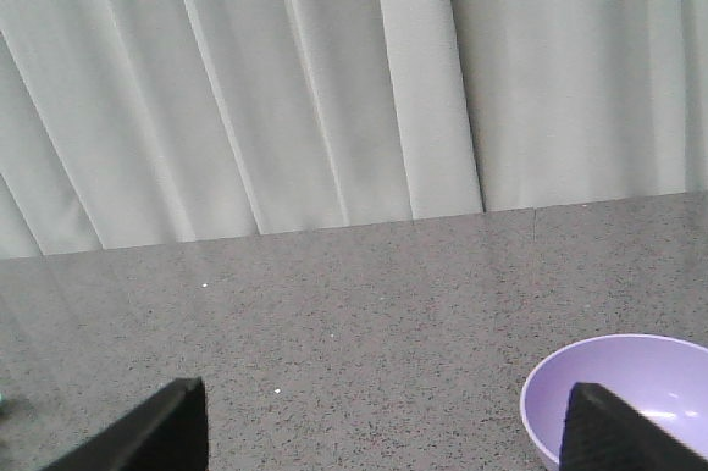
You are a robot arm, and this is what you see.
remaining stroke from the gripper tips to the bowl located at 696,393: 0.235 m
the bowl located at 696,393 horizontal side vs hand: right
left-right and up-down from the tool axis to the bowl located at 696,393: 0.201 m to the right and 0.144 m down
